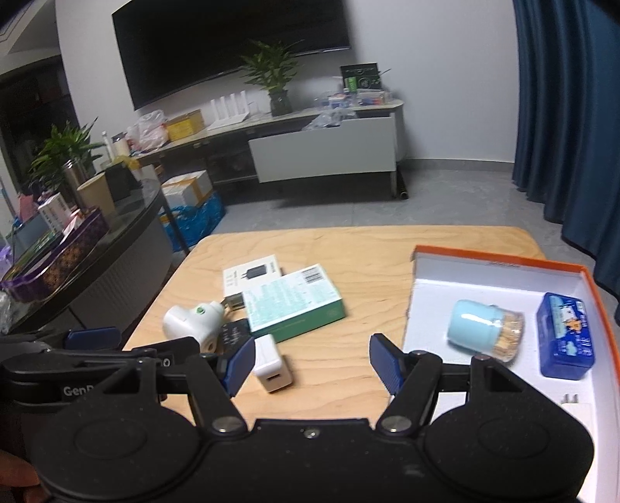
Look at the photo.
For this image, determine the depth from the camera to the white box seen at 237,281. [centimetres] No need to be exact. 36 centimetres
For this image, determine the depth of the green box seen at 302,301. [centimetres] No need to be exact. 31 centimetres
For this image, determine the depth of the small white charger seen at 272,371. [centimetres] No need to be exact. 24 centimetres
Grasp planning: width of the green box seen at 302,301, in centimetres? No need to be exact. 10 centimetres
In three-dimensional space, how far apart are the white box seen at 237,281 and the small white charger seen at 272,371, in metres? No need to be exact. 0.15 metres
